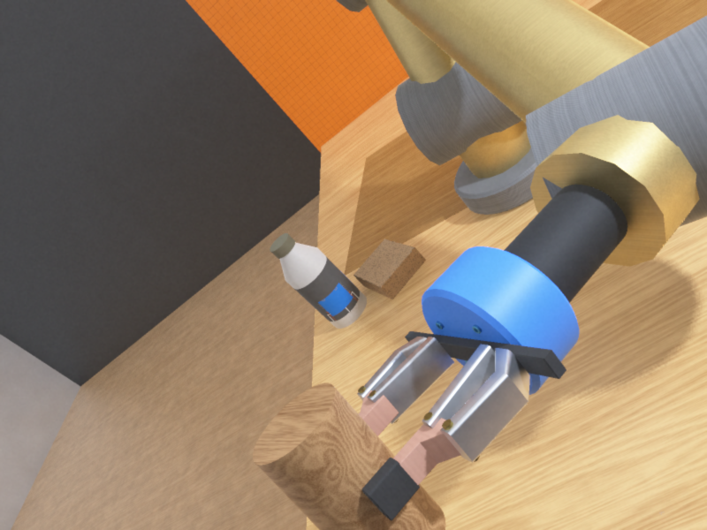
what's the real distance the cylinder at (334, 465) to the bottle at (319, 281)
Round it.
44 centimetres
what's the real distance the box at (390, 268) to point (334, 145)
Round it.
67 centimetres
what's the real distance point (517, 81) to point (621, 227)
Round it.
14 centimetres
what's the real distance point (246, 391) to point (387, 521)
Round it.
250 centimetres
